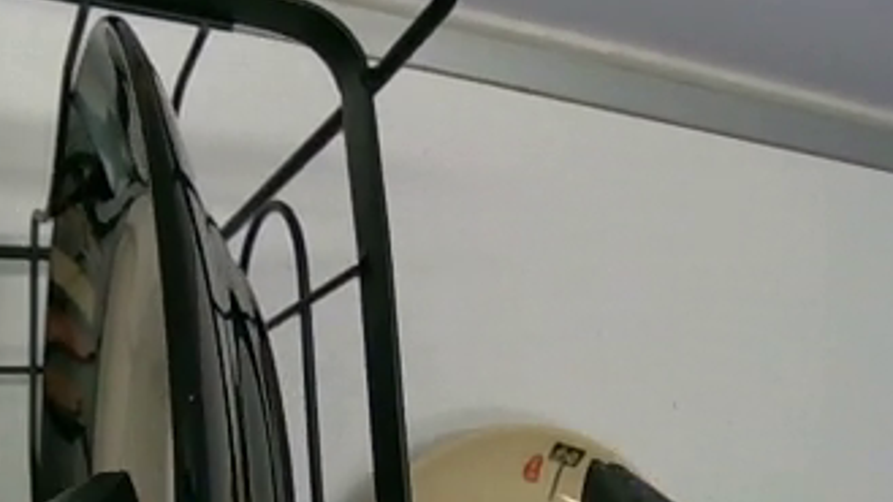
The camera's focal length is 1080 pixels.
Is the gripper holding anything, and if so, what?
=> No object can be seen held in the gripper.
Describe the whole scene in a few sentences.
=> Glossy dark plates stand upright in a black wire rack on the left. A cream-colored round item with a small red and black design shows at the bottom, against a plain white surface. A pale grey band runs diagonally across the upper right.
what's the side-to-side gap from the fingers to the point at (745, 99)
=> Right by 16.7 cm
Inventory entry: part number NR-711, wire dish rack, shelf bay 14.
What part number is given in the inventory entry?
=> The part number is NR-711.
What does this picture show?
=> It shows a close view of shiny dark plates in a black wire rack, with part of a cream-colored round item nearby.
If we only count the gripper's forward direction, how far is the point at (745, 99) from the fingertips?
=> 32.2 cm
